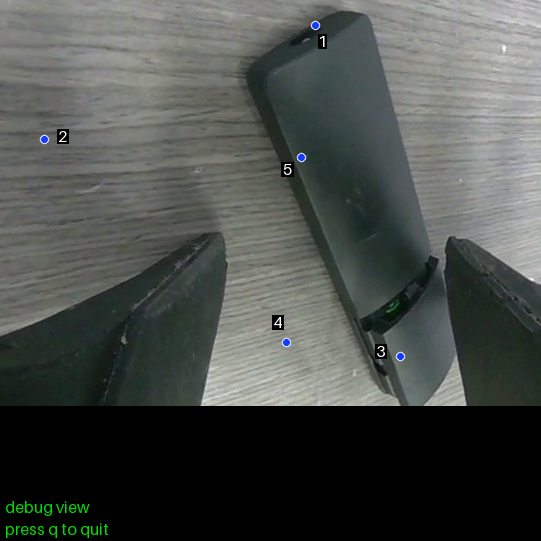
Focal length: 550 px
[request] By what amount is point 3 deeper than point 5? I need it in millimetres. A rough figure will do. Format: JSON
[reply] {"answer_mm": 49}
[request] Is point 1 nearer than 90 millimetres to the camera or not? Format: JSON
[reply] {"answer": false}
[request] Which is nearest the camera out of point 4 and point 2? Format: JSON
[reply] {"answer": "point 2"}
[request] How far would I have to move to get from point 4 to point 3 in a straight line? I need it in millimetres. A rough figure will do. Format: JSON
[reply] {"answer_mm": 44}
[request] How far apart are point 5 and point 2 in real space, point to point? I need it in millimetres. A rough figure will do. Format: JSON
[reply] {"answer_mm": 61}
